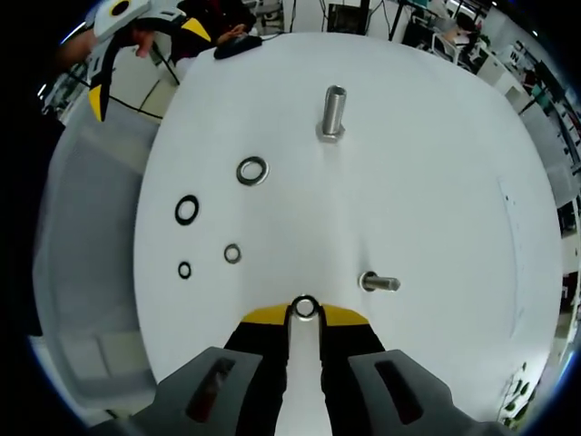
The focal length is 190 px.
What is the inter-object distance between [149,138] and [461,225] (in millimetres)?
470

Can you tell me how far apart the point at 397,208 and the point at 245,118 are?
0.212 m

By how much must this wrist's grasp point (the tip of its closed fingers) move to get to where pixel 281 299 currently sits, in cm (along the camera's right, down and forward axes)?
(-1.8, 0.7, 3.8)

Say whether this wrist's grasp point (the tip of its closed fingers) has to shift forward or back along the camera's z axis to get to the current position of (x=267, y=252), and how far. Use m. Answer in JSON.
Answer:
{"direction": "forward", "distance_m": 0.049}

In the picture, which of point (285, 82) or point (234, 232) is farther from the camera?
point (285, 82)

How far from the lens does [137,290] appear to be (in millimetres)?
166

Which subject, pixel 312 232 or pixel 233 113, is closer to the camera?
pixel 312 232

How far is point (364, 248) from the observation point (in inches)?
6.80

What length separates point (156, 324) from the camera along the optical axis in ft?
0.510

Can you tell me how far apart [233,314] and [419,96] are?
41.7 centimetres

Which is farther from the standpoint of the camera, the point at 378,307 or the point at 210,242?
the point at 210,242

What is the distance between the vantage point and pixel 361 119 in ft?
0.699

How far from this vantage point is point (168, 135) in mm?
221

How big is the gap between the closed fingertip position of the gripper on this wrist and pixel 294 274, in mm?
46

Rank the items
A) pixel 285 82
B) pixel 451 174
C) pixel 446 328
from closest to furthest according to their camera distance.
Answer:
pixel 446 328 → pixel 451 174 → pixel 285 82

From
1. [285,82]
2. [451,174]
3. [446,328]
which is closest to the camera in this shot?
[446,328]

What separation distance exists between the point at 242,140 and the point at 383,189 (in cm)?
16.9

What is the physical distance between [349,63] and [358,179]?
25.6cm

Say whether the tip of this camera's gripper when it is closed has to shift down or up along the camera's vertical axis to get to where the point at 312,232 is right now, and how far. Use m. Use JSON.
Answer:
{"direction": "up", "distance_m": 0.052}

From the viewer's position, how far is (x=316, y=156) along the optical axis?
0.652 ft

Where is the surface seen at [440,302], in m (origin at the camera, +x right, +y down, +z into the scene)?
(0.156, 0.087, 0.154)

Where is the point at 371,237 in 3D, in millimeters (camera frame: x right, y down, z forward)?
(71, 15, 175)

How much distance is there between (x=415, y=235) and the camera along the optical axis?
17.4 centimetres

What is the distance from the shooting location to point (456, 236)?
0.561 ft

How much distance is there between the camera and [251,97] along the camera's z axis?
22.9cm

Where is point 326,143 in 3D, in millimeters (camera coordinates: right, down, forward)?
(33, -89, 203)

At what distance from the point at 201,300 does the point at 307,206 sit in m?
0.141
